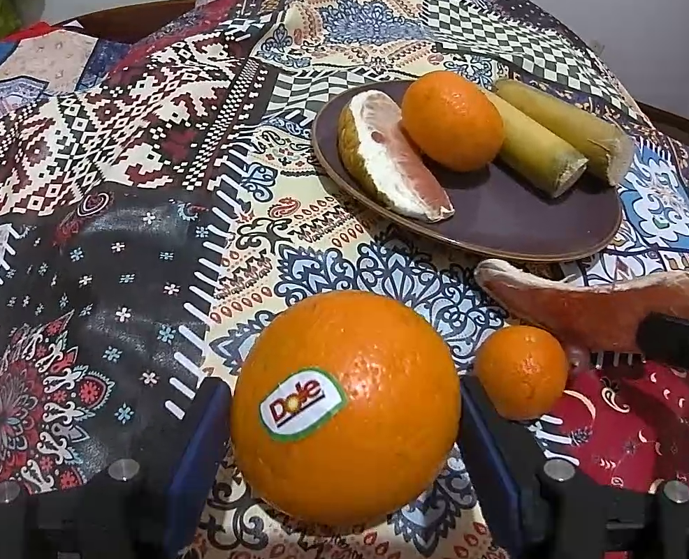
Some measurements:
Operator: If you stretched a string from the patchwork cloth at (63, 245) straight to the spot at (145, 321), how long would it be, in centimetres? Reply in plain English.
Robot: The distance is about 6.8cm.
Operator: Between the patchwork cloth at (63, 245) and the spot at (94, 17), which is nearer the lens? Reply in plain English.
Robot: The patchwork cloth at (63, 245) is closer.
Operator: farther from camera: the spot at (145, 321) or the spot at (341, 144)? Reply in plain English.
Robot: My answer is the spot at (341, 144).
Operator: Let me know the depth of the Dole sticker at (300, 404). Report lengths in centimetres. Reply in plain English.
Robot: Maybe 9.1cm.
Operator: Estimate how far from the lens the spot at (495, 465) is. Report lengths in centimetres. Reply in plain English.
Robot: Looks like 7.9cm.
Operator: Camera distance of the spot at (306, 165), in centimetres? Reply in plain English.
Robot: That's 23.0cm.
Operator: Please tell me whether the spot at (144, 14) or the spot at (370, 35) is farther from the camera. Reply in plain English.
Robot: Farther: the spot at (144, 14)
Operator: What distance separates the Dole sticker at (300, 404) from the spot at (370, 35), in centimetres? Reply in plain English.
Robot: Just about 41.3cm.
